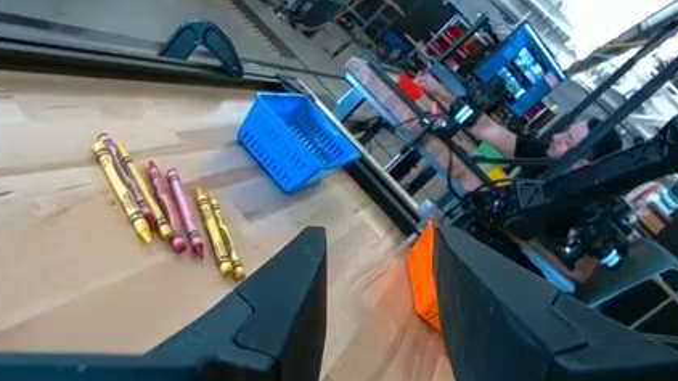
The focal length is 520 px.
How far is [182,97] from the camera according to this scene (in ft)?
1.802

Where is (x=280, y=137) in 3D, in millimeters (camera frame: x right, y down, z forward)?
(-62, -57, 550)

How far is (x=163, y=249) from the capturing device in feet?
1.184

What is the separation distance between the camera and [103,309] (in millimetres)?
292

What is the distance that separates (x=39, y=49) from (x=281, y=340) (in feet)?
1.374

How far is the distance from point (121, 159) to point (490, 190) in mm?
526

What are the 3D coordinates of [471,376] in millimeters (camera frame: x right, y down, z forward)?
(21, 29, 83)

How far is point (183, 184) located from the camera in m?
0.438

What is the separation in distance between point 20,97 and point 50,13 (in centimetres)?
227.0

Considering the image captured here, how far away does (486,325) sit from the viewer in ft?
0.260

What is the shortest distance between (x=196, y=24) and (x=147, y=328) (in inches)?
17.84

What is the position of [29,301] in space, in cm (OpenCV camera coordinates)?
(-15.5, 5.5, 26.2)

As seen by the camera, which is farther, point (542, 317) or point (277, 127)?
point (277, 127)

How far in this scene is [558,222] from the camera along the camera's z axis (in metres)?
0.709

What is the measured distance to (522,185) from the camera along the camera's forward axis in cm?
72.3

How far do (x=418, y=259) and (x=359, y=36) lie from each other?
423.1 cm

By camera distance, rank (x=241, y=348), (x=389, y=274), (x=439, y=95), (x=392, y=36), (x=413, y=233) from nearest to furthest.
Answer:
(x=241, y=348) → (x=389, y=274) → (x=413, y=233) → (x=439, y=95) → (x=392, y=36)

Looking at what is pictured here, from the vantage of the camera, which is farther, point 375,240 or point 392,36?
point 392,36

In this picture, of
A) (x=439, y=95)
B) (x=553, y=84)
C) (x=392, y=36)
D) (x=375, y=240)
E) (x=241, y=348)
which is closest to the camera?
(x=241, y=348)

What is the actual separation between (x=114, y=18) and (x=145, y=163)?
2643 millimetres

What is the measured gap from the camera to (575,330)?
0.212 feet

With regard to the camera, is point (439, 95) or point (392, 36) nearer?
point (439, 95)

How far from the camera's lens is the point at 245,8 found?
15.368ft
